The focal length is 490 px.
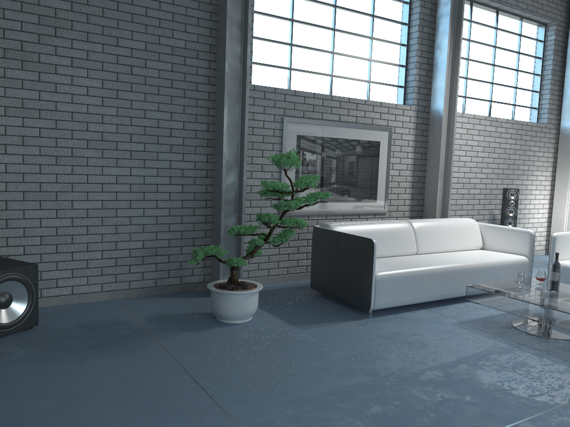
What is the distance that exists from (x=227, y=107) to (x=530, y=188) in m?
5.12

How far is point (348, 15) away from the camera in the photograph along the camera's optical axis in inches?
219

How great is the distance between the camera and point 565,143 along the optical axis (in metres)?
7.37

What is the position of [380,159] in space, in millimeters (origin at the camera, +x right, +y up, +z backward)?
(1111, 625, -5743)

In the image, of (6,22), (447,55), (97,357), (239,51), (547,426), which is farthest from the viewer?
(447,55)

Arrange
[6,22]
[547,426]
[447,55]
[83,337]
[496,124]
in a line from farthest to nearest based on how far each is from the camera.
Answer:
[496,124] > [447,55] > [6,22] > [83,337] > [547,426]

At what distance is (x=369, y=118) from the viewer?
562 cm

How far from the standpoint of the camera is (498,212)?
7.02 meters

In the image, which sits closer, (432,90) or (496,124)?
(432,90)

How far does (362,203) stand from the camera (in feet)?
18.6

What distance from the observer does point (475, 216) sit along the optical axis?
6.77m

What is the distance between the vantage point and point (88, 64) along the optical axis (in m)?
4.02

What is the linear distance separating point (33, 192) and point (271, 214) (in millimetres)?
1917

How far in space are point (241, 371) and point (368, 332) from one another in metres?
1.18

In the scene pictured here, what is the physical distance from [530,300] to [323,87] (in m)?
3.08

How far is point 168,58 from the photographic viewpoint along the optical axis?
4360 mm

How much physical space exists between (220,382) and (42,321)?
1.71 meters

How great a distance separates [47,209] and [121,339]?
134 centimetres

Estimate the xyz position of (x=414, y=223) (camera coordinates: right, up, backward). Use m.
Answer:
(1.35, -0.10, -5.16)

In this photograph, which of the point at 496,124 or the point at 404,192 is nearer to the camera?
the point at 404,192

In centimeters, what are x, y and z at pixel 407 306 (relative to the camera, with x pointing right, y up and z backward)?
(111, -84, -448)

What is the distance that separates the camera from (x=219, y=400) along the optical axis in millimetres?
2562

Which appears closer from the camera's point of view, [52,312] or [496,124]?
[52,312]
